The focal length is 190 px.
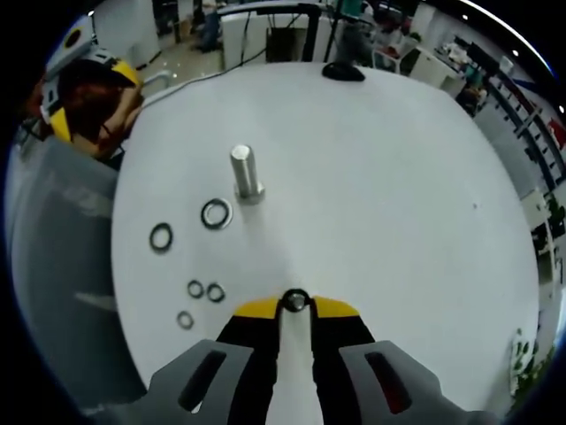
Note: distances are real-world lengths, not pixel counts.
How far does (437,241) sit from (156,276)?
0.347 m

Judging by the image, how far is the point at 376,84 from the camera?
1.162ft

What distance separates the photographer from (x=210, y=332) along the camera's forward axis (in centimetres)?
14.1

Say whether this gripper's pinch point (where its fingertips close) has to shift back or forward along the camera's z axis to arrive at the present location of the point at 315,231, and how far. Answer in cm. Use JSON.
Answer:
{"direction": "forward", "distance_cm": 6.4}

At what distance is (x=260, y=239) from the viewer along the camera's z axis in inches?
7.16

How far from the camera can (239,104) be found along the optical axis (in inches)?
10.51

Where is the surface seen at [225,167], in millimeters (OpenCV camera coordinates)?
(-77, -59, 213)

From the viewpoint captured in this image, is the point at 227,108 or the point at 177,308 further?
the point at 227,108

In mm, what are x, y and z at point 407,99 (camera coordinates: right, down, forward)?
(308, -307, 349)

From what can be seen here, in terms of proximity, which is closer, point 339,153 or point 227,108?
point 339,153

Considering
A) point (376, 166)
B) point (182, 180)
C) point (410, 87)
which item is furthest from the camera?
point (410, 87)

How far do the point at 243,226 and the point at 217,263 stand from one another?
1.80 inches

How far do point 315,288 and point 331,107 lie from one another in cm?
28.2

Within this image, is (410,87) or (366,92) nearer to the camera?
(366,92)

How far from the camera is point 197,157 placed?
0.217 meters

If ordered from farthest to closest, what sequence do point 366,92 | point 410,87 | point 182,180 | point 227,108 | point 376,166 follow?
point 410,87, point 366,92, point 227,108, point 376,166, point 182,180

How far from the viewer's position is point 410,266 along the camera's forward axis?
18.0 cm

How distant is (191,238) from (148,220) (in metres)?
0.070

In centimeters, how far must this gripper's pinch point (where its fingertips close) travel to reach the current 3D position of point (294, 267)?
5.0

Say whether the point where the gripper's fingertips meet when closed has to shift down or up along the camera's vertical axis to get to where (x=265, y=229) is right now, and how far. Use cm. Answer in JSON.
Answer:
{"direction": "up", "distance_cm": 4.8}

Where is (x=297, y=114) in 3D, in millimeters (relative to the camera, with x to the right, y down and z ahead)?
(12, -159, 262)

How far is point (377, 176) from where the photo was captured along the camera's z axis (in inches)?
8.86

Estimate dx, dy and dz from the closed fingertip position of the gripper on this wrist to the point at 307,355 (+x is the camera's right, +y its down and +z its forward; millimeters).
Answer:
(12, 68, 14)

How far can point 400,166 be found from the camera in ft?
0.781

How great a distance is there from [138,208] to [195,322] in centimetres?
15.8

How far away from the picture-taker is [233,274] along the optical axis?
16.6 centimetres

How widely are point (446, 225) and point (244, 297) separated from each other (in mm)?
286
